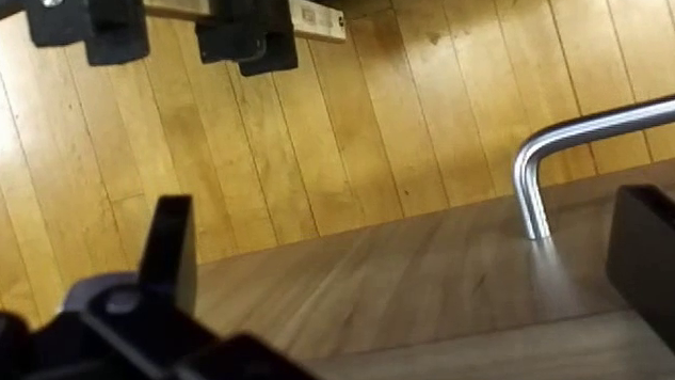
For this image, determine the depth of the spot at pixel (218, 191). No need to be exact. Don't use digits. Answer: One thousand one hundred eighty-six millimetres
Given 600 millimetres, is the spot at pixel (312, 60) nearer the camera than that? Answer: No
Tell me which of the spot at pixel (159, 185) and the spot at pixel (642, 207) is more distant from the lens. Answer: The spot at pixel (159, 185)
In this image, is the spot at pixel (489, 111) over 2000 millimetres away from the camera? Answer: No
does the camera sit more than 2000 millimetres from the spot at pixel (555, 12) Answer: No
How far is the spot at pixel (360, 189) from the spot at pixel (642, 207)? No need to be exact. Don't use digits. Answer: Nine hundred seventy-two millimetres
